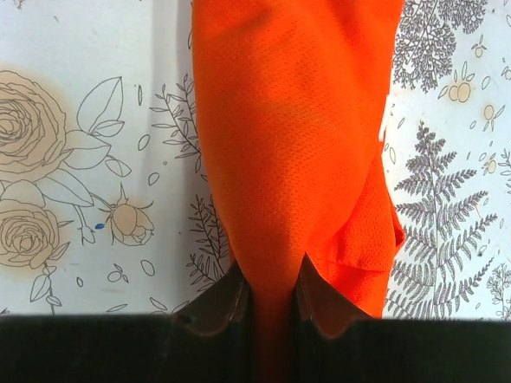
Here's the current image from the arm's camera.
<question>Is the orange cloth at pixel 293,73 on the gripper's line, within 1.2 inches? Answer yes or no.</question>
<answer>no</answer>
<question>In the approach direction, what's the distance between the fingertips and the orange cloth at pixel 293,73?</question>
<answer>Roughly 1.0 inches ahead of the tips.</answer>
